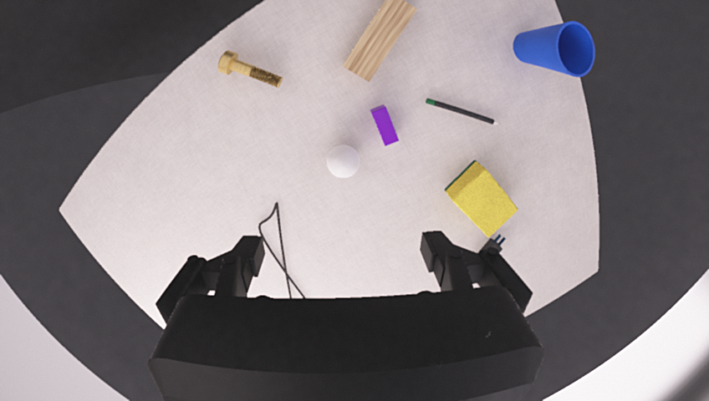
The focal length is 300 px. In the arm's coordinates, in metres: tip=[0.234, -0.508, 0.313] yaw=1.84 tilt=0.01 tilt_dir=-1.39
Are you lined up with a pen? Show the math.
Pen: at (461, 111)
Going straight down, the gripper lands at: (341, 116)
Gap right in the image ≈ 0.161 m
Gap up in the image ≈ 0.012 m
Image right, in the arm's axes = (cos(yaw), sin(yaw)) = (cos(1.84), sin(1.84)) = (-0.266, 0.964)
Image up, in the arm's axes = (-sin(yaw), cos(yaw)) = (-0.964, -0.266)
Move = gap right × image right + gap up × image up = 0.161 × (-0.266, 0.964) + 0.012 × (-0.964, -0.266) = (-0.054, 0.152) m
Goal = tip + move = (0.234, -0.508) + (-0.054, 0.152) = (0.180, -0.356) m
Length of the move = √((-0.054)² + 0.152²) = 0.161 m
Lined up (within 0.02 m)? 0.161 ≥ 0.02, so no
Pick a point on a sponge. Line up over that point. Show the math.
Sponge: at (481, 198)
Going straight down, the gripper lands at: (341, 116)
Gap right in the image ≈ 0.196 m
Gap up in the image ≈ -0.106 m
Image right, in the arm's axes = (cos(yaw), sin(yaw)) = (cos(1.84), sin(1.84)) = (-0.266, 0.964)
Image up, in the arm's axes = (-sin(yaw), cos(yaw)) = (-0.964, -0.266)
Move = gap right × image right + gap up × image up = 0.196 × (-0.266, 0.964) + (-0.106) × (-0.964, -0.266) = (0.050, 0.217) m
Goal = tip + move = (0.234, -0.508) + (0.050, 0.217) = (0.284, -0.291) m
Length of the move = √(0.050² + 0.217²) = 0.223 m
Already lined up (within 0.02 m)? 0.223 ≥ 0.02, so no
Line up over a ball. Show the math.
Ball: at (343, 161)
Going straight down, the gripper lands at: (341, 116)
Gap right in the image ≈ 0.002 m
Gap up in the image ≈ -0.050 m
Image right, in the arm's axes = (cos(yaw), sin(yaw)) = (cos(1.84), sin(1.84)) = (-0.266, 0.964)
Image up, in the arm's axes = (-sin(yaw), cos(yaw)) = (-0.964, -0.266)
Move = gap right × image right + gap up × image up = 0.002 × (-0.266, 0.964) + (-0.050) × (-0.964, -0.266) = (0.048, 0.015) m
Goal = tip + move = (0.234, -0.508) + (0.048, 0.015) = (0.282, -0.493) m
Length of the move = √(0.048² + 0.015²) = 0.050 m
Already lined up (within 0.02 m)? 0.050 ≥ 0.02, so no
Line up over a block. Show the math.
Block: at (385, 124)
Going straight down, the gripper lands at: (341, 116)
Gap right in the image ≈ 0.054 m
Gap up in the image ≈ -0.008 m
Image right, in the arm's axes = (cos(yaw), sin(yaw)) = (cos(1.84), sin(1.84)) = (-0.266, 0.964)
Image up, in the arm's axes = (-sin(yaw), cos(yaw)) = (-0.964, -0.266)
Move = gap right × image right + gap up × image up = 0.054 × (-0.266, 0.964) + (-0.008) × (-0.964, -0.266) = (-0.007, 0.054) m
Goal = tip + move = (0.234, -0.508) + (-0.007, 0.054) = (0.227, -0.454) m
Length of the move = √((-0.007)² + 0.054²) = 0.054 m
Already lined up (within 0.02 m)? 0.054 ≥ 0.02, so no
